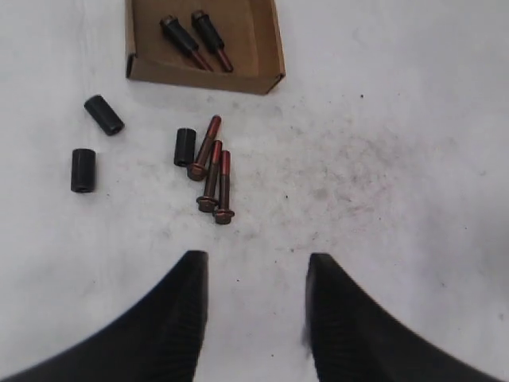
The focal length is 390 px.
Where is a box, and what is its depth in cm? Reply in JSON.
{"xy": [199, 79], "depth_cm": 38.4}
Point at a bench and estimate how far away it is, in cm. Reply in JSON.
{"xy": [381, 160], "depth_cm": 46.5}
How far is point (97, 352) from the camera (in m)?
0.07
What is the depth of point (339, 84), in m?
0.48
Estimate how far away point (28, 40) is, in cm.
35.1
